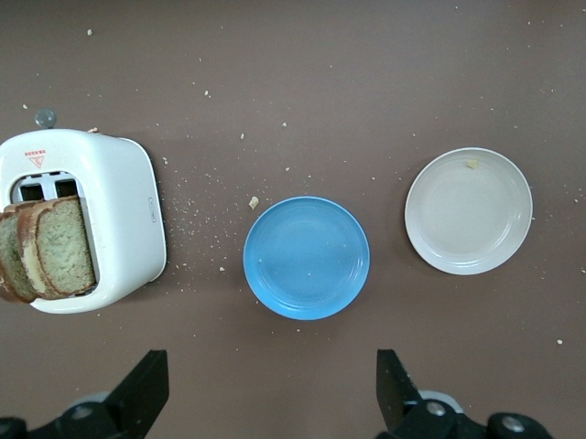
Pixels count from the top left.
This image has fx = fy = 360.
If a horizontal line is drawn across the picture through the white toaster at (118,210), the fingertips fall below it.
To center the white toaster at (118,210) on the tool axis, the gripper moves 20.9cm left and 5.4cm up.
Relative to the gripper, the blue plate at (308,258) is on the right.
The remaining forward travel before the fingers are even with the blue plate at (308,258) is 40.6cm.
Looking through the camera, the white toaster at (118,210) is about 43.5cm away.
